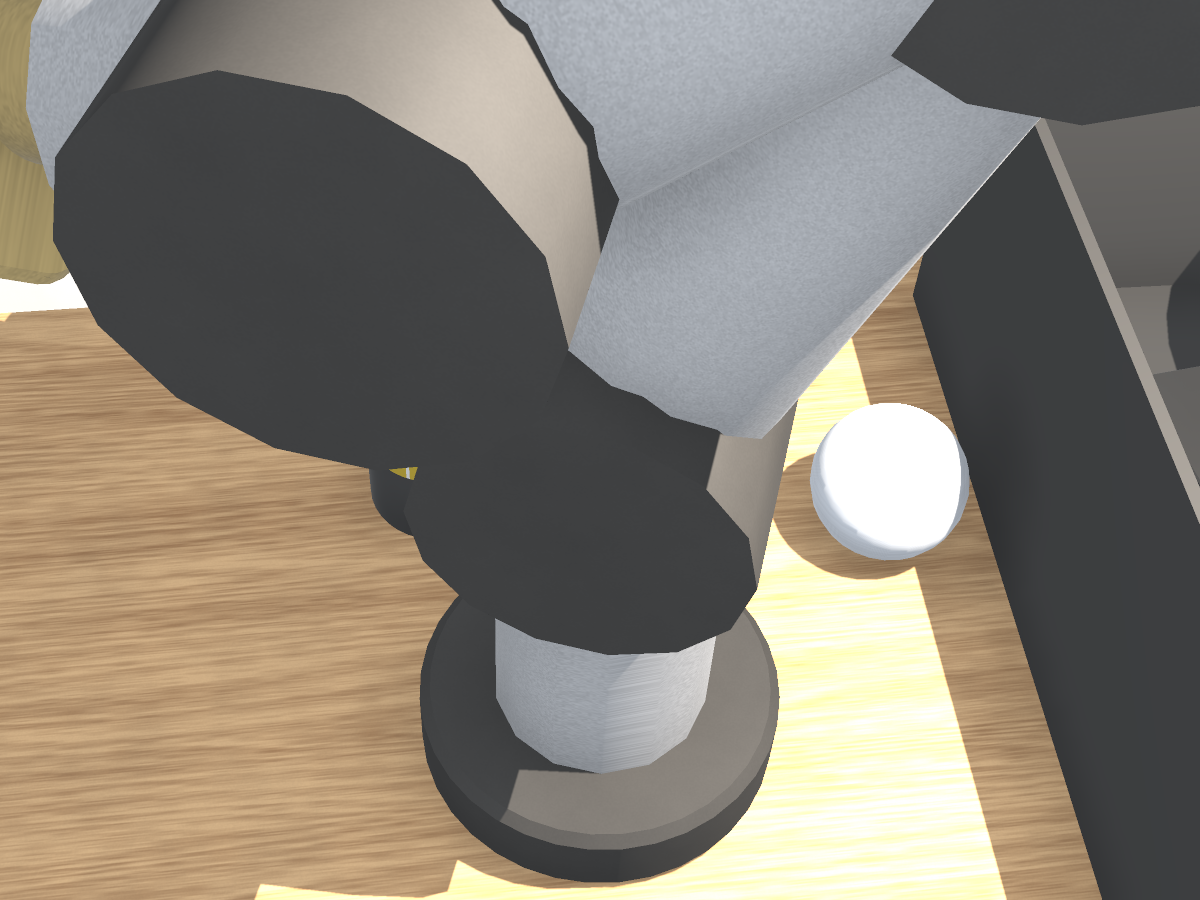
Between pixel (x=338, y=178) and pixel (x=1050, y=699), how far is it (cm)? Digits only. 46.6
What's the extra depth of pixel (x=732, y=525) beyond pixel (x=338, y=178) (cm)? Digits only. 16.3
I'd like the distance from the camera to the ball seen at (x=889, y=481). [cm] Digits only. 69.4
